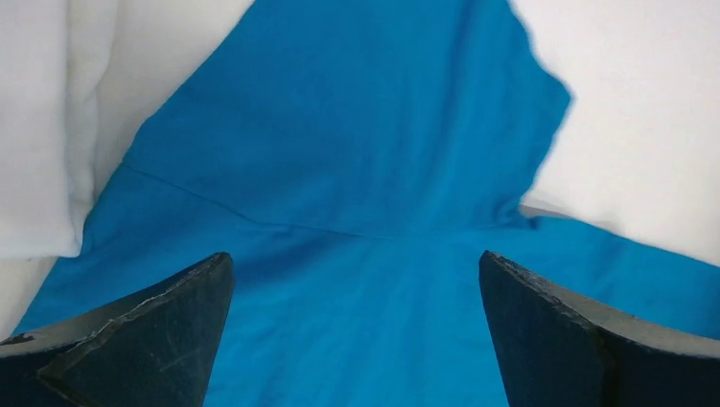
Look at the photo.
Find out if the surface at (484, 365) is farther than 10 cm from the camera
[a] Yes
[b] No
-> [a]
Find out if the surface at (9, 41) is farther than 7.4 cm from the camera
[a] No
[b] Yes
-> [b]
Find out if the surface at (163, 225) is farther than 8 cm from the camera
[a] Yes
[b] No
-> [a]
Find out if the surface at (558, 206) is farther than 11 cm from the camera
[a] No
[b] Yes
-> [b]
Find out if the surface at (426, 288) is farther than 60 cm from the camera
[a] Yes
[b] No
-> [b]
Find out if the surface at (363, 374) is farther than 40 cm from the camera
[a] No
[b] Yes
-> [a]
